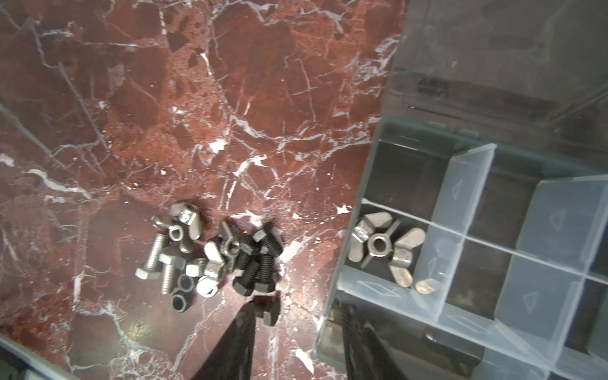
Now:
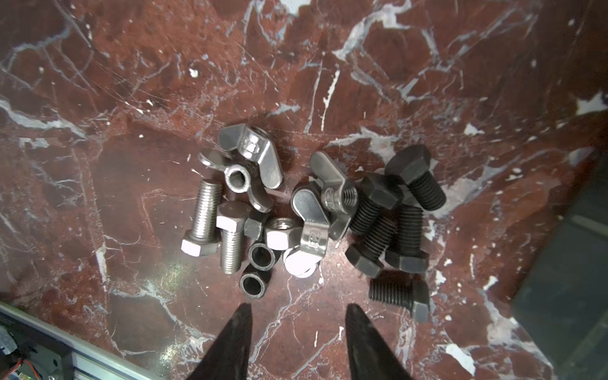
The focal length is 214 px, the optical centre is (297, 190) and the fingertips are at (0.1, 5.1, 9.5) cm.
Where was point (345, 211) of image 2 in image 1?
[230, 256]
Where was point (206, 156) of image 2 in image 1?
[160, 219]
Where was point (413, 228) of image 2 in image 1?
[266, 267]
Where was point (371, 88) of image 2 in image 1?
[250, 191]
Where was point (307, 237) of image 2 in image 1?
[208, 269]
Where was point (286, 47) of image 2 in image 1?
[211, 166]
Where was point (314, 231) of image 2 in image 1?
[213, 266]
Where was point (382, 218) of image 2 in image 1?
[252, 261]
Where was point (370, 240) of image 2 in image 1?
[244, 274]
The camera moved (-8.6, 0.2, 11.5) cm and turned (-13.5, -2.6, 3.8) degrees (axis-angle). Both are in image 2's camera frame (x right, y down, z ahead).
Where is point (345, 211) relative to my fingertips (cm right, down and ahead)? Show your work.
Match in image 1: (230, 256)
Lens distortion: small
Corrected for the turn = (230, 256) rotated by (13.5, 2.6, -3.8) degrees = (246, 207)
Shift in x = 246 − 345 = -99 px
Pixels from centre = 246 − 297 = -51 px
Depth = (focal length × move right − pixels from centre × move ahead) ÷ shift = (214 × (-8.6) − (-51) × 11.5) ÷ (-99) = (-1840.4 − (-586.5)) ÷ (-99) = -1253.9 ÷ (-99) = 12.7 cm
Right of the camera = (x − centre x) × depth ÷ focal length = (345 − 297) × 12.7 ÷ 214 = 2.8 cm
Down from the camera = (y − centre y) × depth ÷ focal length = (211 − 190) × 12.7 ÷ 214 = 1.2 cm
From the fingertips = (right, down, depth) − fingertips = (2.8, 1.2, 12.7) − (0.1, 5.1, 9.5) = (2.7, -3.9, 3.2) cm
Between the fingers? no
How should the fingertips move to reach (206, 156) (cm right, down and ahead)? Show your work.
Match in image 1: (160, 219)
Lens distortion: small
Corrected for the turn = (160, 219) rotated by (13.5, 2.6, -3.8) degrees = (175, 177)
Shift in x = 175 − 206 = -31 px
Pixels from centre = 175 − 297 = -122 px
Depth = (focal length × move right − pixels from centre × move ahead) ÷ shift = (214 × (-8.6) − (-122) × 11.5) ÷ (-31) = (-1840.4 − (-1403)) ÷ (-31) = -437.4 ÷ (-31) = 14.1 cm
Right of the camera ≈ -6.0 cm
Down from the camera ≈ -2.1 cm
From the fingertips = (right, down, depth) − fingertips = (-6.0, -2.1, 14.1) − (0.1, 5.1, 9.5) = (-6.1, -7.2, 4.6) cm
Between the fingers? no
